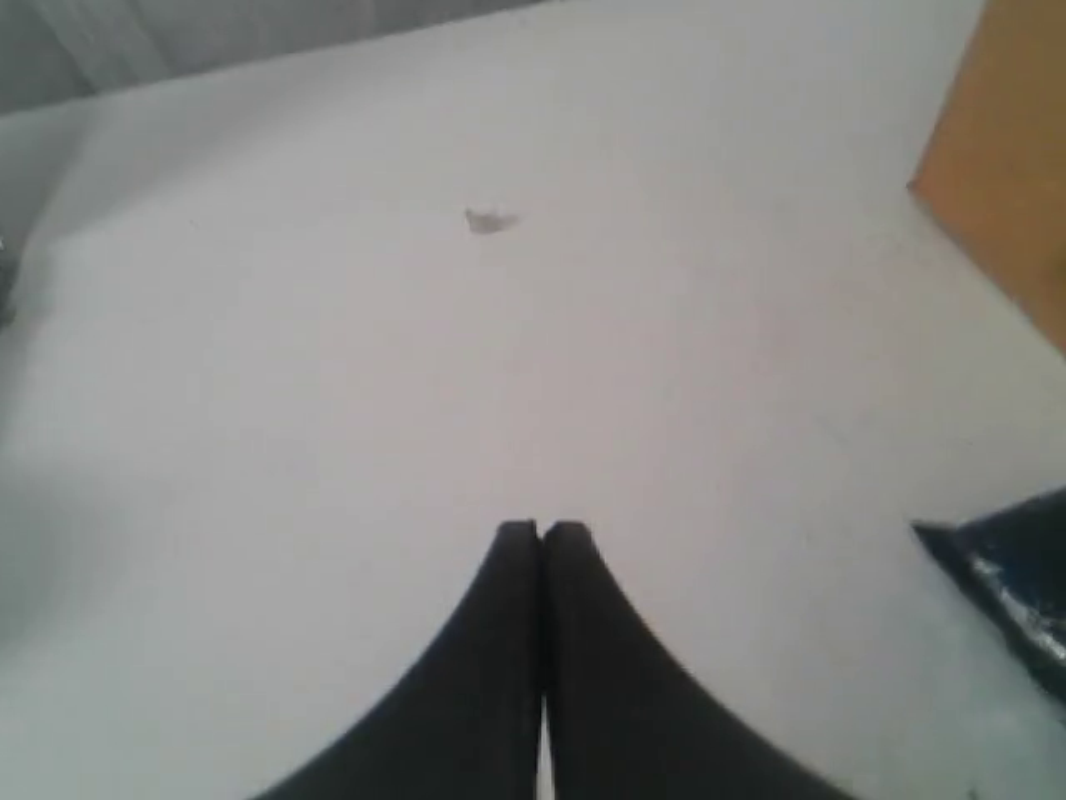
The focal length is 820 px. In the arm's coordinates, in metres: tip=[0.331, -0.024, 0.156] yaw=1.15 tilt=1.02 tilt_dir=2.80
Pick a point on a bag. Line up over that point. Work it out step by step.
Bag: at (1001, 184)
Spot straight below the gripper: below the picture
Offset right in the picture ≈ 0.163 m
Offset up in the picture ≈ 0.198 m
Picture right, in the arm's axes = (cos(yaw), sin(yaw)) = (cos(1.15), sin(1.15)) = (0.408, 0.913)
Picture up, in the arm's axes = (-sin(yaw), cos(yaw)) = (-0.913, 0.408)
Move = offset right * picture right + offset up * picture up = 0.163 * (0.408, 0.913) + 0.198 * (-0.913, 0.408) = (-0.114, 0.230) m
Goal = tip + move = (0.331, -0.024) + (-0.114, 0.230) = (0.217, 0.206) m
Distance to move = sqrt((-0.114)^2 + 0.230^2) = 0.257 m
Lined up before the move (within 0.02 m)? 0.257 >= 0.02, so no
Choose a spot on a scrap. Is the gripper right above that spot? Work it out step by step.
Scrap: at (487, 219)
Spot straight below the gripper: below the picture
Offset right in the picture ≈ -0.046 m
Offset up in the picture ≈ 0.275 m
Picture right, in the arm's axes = (cos(yaw), sin(yaw)) = (cos(1.15), sin(1.15)) = (0.408, 0.913)
Picture up, in the arm's axes = (-sin(yaw), cos(yaw)) = (-0.913, 0.408)
Move = offset right * picture right + offset up * picture up = -0.046 * (0.408, 0.913) + 0.275 * (-0.913, 0.408) = (-0.270, 0.070) m
Goal = tip + move = (0.331, -0.024) + (-0.270, 0.070) = (0.061, 0.046) m
Distance to move = sqrt((-0.270)^2 + 0.070^2) = 0.279 m
Lined up (within 0.02 m)? 0.279 >= 0.02, so no
